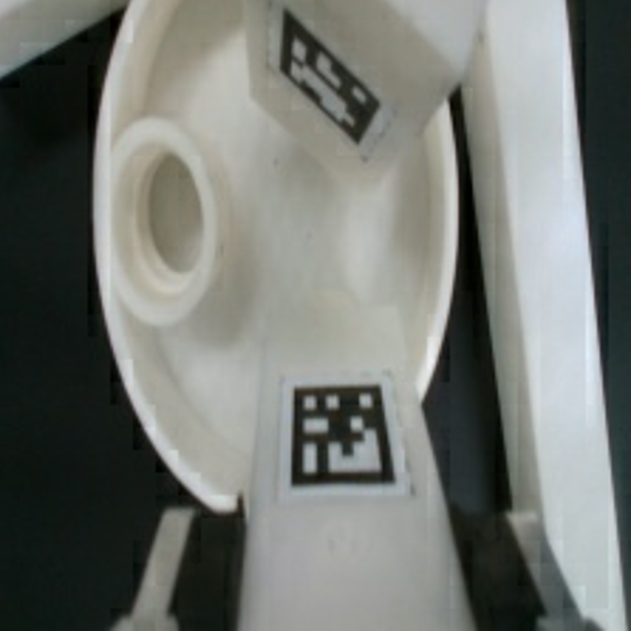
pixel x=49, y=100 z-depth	0.149 meters
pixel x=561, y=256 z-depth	0.127 meters
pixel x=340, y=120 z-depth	0.099 meters
